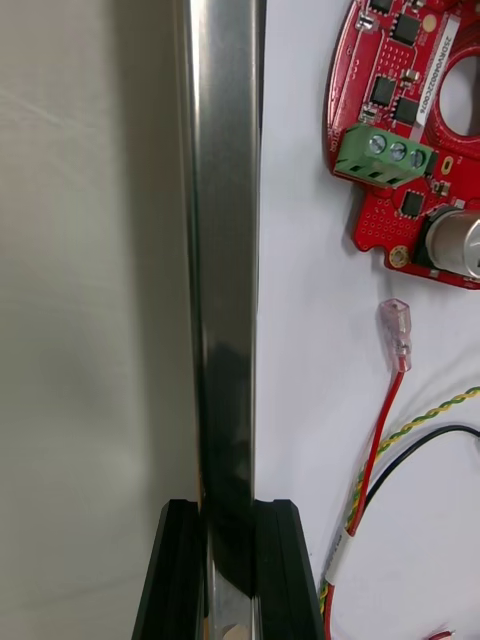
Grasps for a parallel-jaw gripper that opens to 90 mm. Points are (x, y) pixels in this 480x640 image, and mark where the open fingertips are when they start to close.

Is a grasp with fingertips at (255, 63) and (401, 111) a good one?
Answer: No

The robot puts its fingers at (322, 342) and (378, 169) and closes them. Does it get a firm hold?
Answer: No

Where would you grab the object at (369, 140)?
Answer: [[320, 146], [434, 170]]

